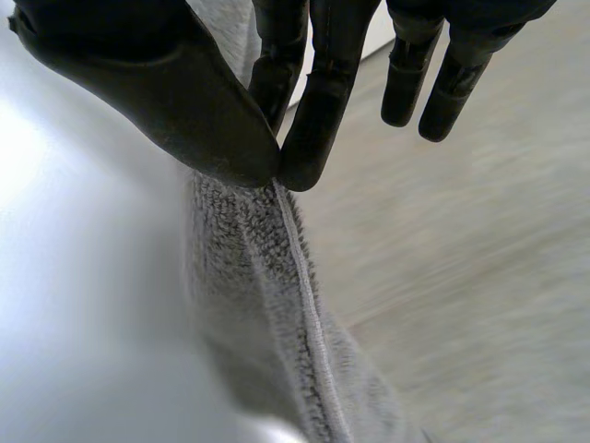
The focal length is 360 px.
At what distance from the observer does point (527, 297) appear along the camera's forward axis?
21.28 inches

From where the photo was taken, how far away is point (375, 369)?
0.596 m

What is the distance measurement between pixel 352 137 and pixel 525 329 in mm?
502

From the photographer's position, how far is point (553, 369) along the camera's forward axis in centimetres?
49.2

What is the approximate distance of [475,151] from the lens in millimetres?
675

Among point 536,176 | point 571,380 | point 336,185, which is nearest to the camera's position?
point 571,380

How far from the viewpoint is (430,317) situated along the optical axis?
1.944 ft

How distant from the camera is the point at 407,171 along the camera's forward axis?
28.52 inches

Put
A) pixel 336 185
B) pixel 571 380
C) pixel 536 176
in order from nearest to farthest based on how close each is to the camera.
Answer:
pixel 571 380, pixel 536 176, pixel 336 185

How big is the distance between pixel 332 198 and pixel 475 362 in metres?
0.400

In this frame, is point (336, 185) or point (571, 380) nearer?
point (571, 380)

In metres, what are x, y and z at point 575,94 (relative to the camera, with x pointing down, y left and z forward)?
(-0.218, -0.499, 0.632)

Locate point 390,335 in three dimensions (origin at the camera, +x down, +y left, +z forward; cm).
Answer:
(19.6, -16.5, 60.8)

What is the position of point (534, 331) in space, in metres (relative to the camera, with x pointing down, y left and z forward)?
(0.164, -0.350, 0.519)

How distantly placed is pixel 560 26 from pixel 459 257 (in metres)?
0.505

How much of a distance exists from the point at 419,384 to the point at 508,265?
9.18 inches

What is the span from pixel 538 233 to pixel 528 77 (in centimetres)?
32.1

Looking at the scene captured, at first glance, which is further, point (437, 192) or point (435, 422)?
point (437, 192)

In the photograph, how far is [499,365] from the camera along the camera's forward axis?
0.522m

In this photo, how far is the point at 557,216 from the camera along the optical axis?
56.7cm

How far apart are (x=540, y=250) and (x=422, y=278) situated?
0.596 feet

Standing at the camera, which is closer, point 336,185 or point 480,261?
point 480,261

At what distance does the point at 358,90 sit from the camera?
2.883 feet
